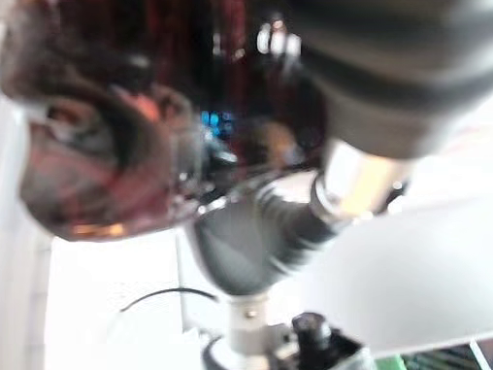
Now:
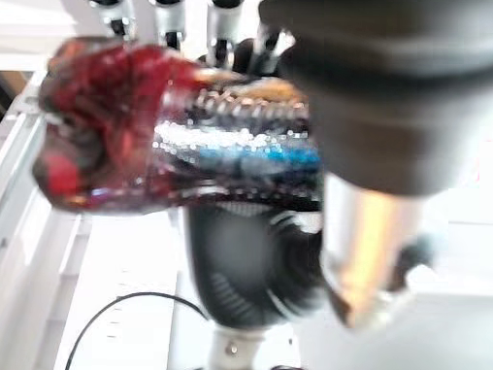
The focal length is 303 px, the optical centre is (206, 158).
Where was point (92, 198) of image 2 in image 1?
moved
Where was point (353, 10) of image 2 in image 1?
on the gripper
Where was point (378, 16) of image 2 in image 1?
on the gripper
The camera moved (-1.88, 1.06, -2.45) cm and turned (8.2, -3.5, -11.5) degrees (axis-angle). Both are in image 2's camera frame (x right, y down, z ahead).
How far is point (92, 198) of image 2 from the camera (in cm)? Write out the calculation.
Same point in image 1: it moved, so can't triangulate
Depth by eye ≈ 10.1 cm
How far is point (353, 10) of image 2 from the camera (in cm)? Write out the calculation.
Same point in image 1: it moves with the camera, so can't triangulate
Depth by eye ≈ 5.2 cm
